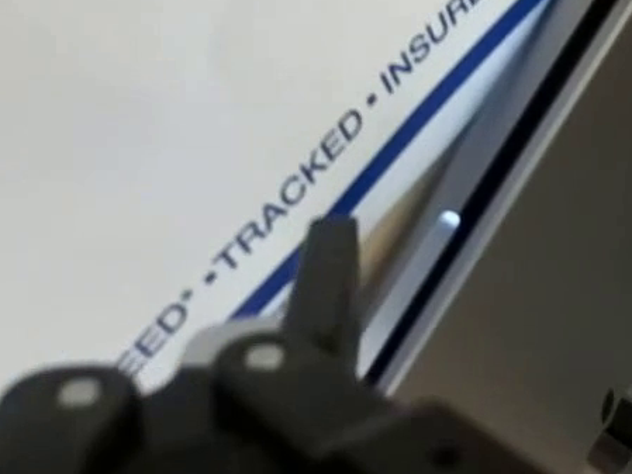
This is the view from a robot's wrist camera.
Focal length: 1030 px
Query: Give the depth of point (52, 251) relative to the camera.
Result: The depth is 16.3 cm.
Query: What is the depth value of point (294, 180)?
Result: Roughly 18.8 cm.
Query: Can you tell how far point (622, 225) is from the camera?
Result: Its depth is about 25.1 cm.
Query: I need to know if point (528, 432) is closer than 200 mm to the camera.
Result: no
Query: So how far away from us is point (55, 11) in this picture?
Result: 14.4 cm from the camera.
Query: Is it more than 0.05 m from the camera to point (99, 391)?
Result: yes
